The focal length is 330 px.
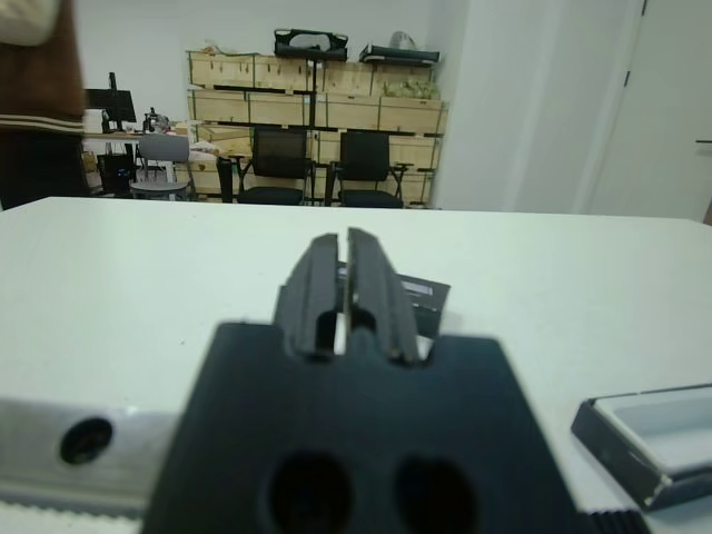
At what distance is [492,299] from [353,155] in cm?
241.4

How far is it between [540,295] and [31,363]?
17.05 inches

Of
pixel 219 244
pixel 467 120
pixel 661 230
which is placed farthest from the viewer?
pixel 467 120

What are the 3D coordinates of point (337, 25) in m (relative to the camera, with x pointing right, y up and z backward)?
(-0.018, 2.119, -2.830)

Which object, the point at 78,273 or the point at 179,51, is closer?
the point at 78,273

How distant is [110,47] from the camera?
2898 mm

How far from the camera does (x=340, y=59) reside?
8.824 feet

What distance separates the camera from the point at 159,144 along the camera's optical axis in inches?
98.41

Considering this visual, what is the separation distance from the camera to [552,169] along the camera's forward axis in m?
2.591

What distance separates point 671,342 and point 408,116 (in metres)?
2.832

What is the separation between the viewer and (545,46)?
232.3cm

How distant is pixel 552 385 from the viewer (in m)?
0.213

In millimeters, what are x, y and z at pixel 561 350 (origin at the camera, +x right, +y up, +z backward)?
(169, -62, -249)

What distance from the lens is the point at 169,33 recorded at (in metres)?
2.852

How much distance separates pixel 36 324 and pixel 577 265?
58.2cm

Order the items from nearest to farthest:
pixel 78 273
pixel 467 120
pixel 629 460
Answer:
pixel 629 460, pixel 78 273, pixel 467 120

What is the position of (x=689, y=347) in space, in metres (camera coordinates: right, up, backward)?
(0.288, -0.065, -0.260)

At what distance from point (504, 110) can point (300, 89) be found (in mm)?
1649

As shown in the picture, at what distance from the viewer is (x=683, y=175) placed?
6.568 ft

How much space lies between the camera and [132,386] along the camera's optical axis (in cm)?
19.7

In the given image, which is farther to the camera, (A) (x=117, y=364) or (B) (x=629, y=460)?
(A) (x=117, y=364)

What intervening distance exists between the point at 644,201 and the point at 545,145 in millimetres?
778

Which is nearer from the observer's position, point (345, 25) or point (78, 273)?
point (78, 273)
